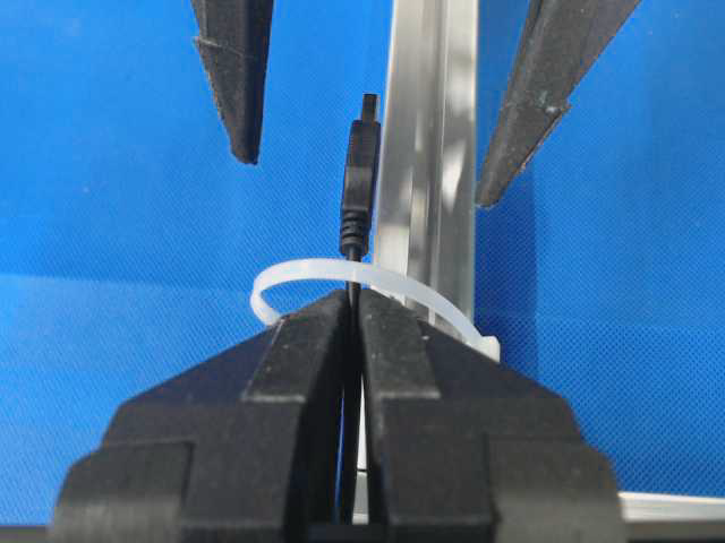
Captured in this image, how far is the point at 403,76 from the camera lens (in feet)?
0.775

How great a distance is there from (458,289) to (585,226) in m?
0.066

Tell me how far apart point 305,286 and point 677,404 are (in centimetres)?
11.9

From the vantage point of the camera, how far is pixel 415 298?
0.157 metres

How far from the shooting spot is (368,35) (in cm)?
28.7

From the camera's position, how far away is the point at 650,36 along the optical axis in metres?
0.277

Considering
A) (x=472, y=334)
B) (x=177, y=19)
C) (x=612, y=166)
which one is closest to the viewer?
(x=472, y=334)

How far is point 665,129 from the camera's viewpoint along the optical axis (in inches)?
10.18

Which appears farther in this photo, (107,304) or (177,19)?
(177,19)

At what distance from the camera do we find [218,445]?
0.073m

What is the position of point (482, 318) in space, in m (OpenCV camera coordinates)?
(0.039, 0.011, 0.231)

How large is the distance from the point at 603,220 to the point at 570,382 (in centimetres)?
5.9

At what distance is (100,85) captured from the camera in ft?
0.930

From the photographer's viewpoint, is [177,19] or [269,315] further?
[177,19]

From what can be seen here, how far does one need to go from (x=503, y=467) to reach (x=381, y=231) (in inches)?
5.77

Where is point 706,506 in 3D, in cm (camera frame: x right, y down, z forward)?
(8.4, 5.4, 17.7)

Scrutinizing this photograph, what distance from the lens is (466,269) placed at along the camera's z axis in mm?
204
